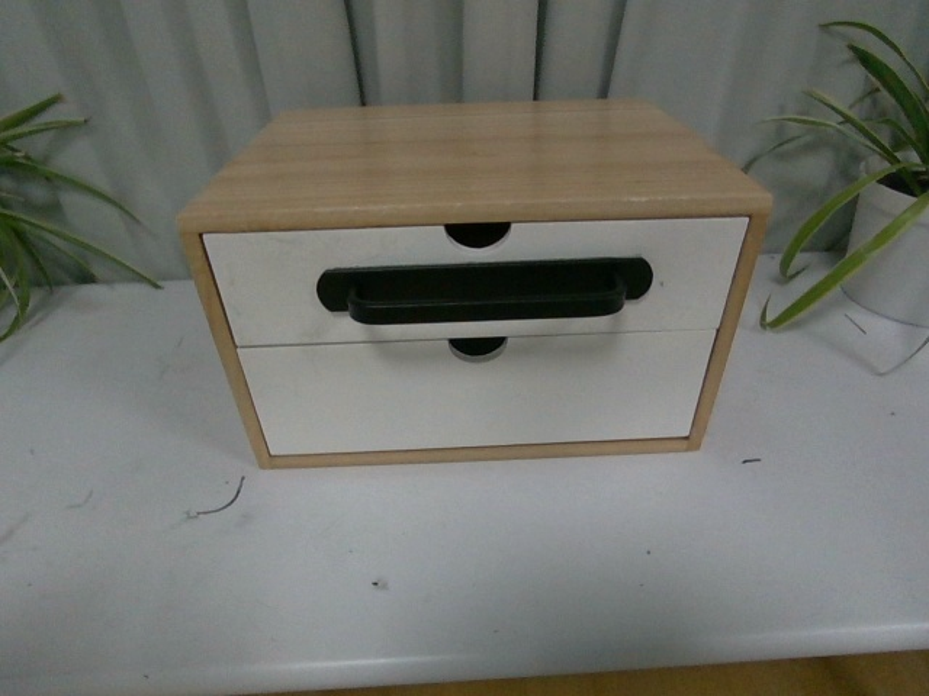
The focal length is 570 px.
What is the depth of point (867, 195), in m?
0.56
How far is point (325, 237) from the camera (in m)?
0.33
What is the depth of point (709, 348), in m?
0.39
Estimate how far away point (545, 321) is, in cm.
33.6
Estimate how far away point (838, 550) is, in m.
0.38
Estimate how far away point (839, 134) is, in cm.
58.0
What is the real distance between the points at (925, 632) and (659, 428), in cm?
18.9
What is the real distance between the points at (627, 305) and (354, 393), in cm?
18.6
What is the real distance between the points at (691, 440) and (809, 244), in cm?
30.8
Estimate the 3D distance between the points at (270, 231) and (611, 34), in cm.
40.8
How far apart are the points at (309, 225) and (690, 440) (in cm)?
31.7
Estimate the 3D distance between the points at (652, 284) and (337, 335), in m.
0.21
